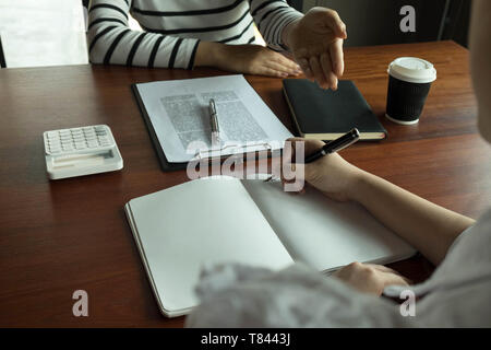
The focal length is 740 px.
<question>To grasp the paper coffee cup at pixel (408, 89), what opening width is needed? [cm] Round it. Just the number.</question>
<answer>7</answer>
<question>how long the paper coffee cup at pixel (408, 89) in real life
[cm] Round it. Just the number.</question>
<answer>11</answer>
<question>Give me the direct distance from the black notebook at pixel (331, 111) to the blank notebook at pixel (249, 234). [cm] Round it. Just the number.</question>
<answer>39</answer>
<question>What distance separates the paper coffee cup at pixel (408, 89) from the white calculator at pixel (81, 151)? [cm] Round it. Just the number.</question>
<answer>56</answer>
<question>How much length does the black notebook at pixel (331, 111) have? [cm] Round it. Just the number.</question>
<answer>19</answer>
